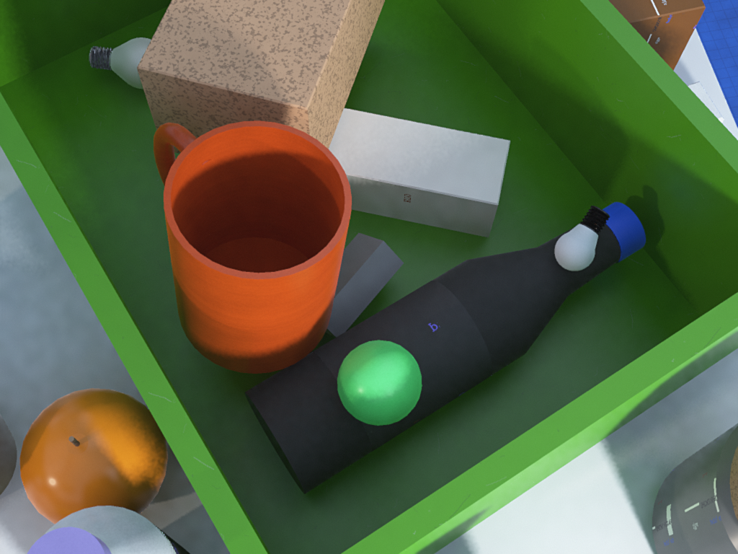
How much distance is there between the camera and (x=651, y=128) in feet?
1.60

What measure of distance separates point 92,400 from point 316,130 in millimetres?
176

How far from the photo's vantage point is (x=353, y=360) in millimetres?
431

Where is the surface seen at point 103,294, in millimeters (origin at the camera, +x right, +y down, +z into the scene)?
(-118, 8, 416)

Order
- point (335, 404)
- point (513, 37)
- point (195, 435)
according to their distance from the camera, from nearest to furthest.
point (195, 435)
point (335, 404)
point (513, 37)

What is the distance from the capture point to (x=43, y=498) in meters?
0.45

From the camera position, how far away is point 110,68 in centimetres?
58.8

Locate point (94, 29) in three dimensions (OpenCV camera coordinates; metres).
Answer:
(-0.177, -0.159, 0.605)

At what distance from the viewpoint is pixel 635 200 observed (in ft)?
1.76

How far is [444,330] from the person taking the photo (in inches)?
18.57

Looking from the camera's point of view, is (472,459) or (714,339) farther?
(472,459)

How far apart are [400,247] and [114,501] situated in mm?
217

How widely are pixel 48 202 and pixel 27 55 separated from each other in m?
0.20

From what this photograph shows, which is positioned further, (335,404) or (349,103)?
(349,103)

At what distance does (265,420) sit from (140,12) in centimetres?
31.0

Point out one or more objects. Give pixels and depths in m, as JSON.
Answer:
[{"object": "mug", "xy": [253, 226], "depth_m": 0.497}, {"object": "ball", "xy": [379, 382], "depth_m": 0.422}]

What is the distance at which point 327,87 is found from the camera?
486mm

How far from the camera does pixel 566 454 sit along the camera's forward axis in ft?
1.48
